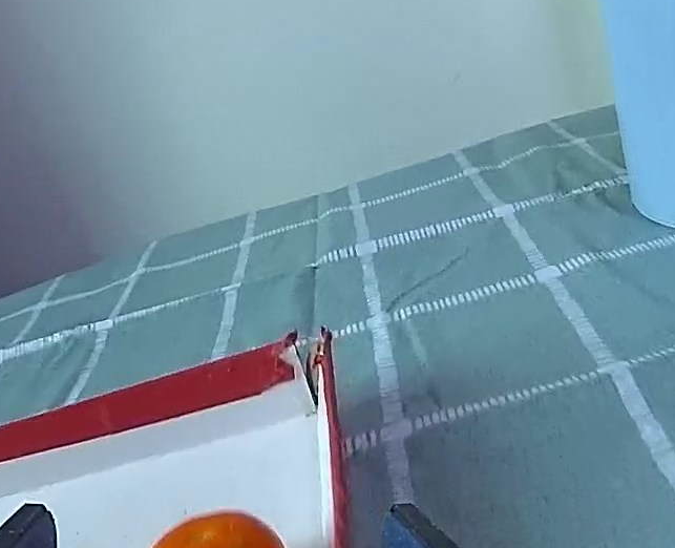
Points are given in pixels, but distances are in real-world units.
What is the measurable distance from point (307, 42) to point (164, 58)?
0.732ft

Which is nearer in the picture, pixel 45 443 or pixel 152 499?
pixel 152 499

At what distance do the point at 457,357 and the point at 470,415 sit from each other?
1.96 inches

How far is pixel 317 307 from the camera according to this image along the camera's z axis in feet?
1.467

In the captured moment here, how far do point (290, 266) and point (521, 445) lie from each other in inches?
10.75

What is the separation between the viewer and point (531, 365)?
32.3 cm

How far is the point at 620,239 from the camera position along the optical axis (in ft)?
1.351

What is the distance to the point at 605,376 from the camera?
296 millimetres

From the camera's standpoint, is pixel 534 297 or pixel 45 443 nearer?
pixel 45 443

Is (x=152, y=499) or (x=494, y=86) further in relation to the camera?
(x=494, y=86)

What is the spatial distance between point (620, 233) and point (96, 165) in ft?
3.301

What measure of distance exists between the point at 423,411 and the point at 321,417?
0.042 m

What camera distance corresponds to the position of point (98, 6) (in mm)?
1127

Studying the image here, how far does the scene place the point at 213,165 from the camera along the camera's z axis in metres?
1.201

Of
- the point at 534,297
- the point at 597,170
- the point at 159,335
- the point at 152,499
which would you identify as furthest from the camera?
the point at 597,170

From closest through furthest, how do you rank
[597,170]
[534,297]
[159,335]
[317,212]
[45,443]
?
[45,443], [534,297], [159,335], [597,170], [317,212]

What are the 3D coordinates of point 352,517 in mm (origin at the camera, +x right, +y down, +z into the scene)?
(6, 84, 266)

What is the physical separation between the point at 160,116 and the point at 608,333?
97.7 centimetres

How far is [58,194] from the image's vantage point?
128.2 cm

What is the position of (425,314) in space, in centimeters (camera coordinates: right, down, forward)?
(4.5, 2.0, 39.7)

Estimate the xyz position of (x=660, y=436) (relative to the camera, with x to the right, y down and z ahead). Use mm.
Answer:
(114, 54, 255)

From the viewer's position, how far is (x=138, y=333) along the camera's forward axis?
492mm

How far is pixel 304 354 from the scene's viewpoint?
0.330 m
